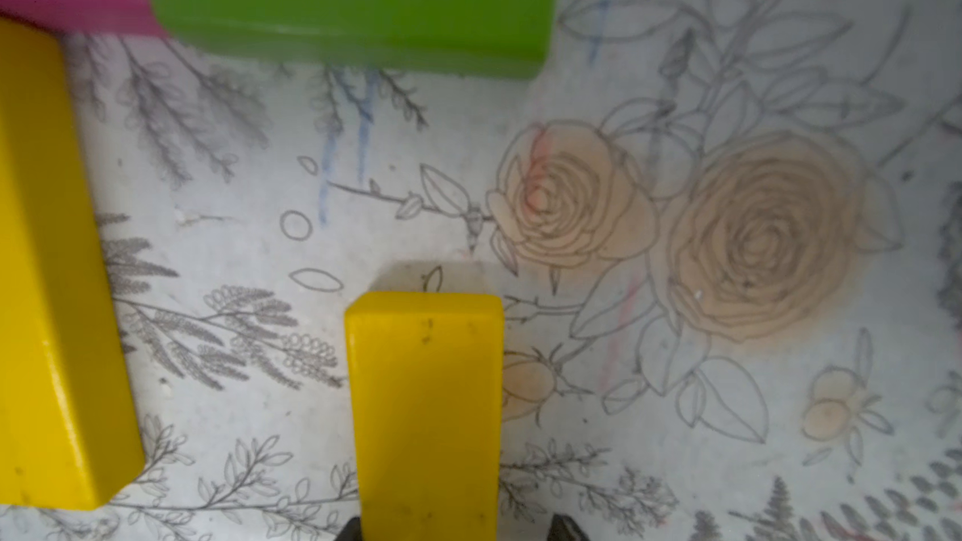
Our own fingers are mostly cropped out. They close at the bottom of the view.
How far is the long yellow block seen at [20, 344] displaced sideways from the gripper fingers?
Left by 0.087 meters
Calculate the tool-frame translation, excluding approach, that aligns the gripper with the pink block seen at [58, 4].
Left by 0.063 meters, then up by 0.102 meters
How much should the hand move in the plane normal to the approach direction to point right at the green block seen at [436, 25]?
Left by 0.004 meters, then up by 0.099 meters
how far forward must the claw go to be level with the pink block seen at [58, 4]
0.010 meters
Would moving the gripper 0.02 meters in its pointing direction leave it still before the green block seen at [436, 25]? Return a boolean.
False
